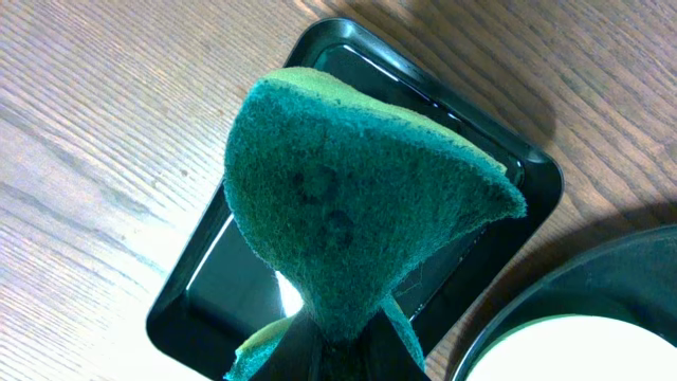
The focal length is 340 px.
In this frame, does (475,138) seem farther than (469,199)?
Yes

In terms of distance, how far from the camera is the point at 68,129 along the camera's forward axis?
26.5 cm

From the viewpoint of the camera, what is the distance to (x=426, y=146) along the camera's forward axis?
0.068 meters

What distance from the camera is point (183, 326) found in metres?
0.282

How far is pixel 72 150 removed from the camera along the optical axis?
26.9 centimetres

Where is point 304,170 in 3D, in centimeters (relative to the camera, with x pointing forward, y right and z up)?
(6.8, -0.7, 0.4)

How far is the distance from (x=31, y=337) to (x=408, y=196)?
41.2 centimetres

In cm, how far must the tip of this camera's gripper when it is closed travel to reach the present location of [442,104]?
18.6

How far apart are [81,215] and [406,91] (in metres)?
0.279

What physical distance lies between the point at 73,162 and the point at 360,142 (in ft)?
0.980

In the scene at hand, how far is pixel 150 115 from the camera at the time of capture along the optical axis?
258 millimetres

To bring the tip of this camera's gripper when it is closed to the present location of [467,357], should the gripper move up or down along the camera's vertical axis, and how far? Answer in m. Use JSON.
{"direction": "down", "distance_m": 0.100}

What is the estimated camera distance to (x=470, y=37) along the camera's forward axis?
0.758 feet

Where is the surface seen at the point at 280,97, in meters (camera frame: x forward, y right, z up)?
(0.070, -0.012, 0.019)

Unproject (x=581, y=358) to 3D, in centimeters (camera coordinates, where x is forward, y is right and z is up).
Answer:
(27.2, 19.3, -13.4)

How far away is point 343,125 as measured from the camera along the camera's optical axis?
6.7 centimetres

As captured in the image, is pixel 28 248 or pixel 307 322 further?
pixel 28 248

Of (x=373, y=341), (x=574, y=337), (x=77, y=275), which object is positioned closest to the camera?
(x=373, y=341)

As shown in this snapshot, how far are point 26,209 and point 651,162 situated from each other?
48.7 cm

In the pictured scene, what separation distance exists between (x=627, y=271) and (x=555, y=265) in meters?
0.050

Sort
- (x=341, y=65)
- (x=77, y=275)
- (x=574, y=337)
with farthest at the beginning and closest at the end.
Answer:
(x=77, y=275) > (x=574, y=337) > (x=341, y=65)

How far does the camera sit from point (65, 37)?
0.249 m

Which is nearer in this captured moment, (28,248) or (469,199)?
(469,199)

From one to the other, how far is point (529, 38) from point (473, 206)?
21.4 centimetres

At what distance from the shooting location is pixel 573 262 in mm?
249

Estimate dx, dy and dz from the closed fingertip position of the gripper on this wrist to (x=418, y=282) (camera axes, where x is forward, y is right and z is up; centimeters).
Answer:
(17.9, 6.3, -3.9)

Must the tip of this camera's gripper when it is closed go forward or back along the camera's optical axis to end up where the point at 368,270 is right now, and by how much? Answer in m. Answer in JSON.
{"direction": "back", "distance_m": 0.025}
